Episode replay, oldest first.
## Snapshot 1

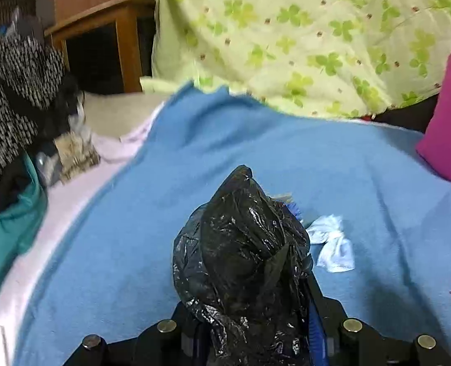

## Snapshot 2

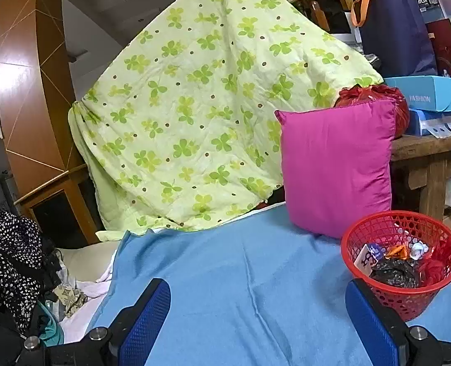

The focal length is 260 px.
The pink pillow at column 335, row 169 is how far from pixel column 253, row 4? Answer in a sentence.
I'd say 99.3 cm.
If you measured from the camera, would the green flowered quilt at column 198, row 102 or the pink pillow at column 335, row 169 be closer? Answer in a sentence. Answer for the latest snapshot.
The nearer one is the pink pillow.
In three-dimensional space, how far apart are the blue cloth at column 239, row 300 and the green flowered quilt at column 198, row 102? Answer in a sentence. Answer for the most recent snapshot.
It comes to 99.2 cm.
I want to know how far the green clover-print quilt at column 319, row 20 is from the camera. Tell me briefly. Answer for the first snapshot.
Depth: 77.7 cm.
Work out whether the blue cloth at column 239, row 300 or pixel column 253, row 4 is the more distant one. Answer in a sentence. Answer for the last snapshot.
Pixel column 253, row 4 is deeper.
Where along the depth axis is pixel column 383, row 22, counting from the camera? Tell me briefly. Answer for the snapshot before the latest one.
62.8 cm from the camera.
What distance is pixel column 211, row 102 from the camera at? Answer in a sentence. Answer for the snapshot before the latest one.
Pixel column 211, row 102 sits about 62.7 cm away.
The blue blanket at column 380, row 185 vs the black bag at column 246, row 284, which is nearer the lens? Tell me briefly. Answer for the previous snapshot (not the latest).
The black bag.
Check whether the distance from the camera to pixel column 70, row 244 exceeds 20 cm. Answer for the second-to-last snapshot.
yes
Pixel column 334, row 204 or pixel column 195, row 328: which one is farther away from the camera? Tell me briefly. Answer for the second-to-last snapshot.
Probably pixel column 334, row 204.
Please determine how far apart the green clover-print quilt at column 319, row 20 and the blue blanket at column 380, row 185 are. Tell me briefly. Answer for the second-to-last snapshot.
About 74.1 cm apart.
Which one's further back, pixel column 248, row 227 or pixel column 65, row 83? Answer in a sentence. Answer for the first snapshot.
That would be pixel column 65, row 83.
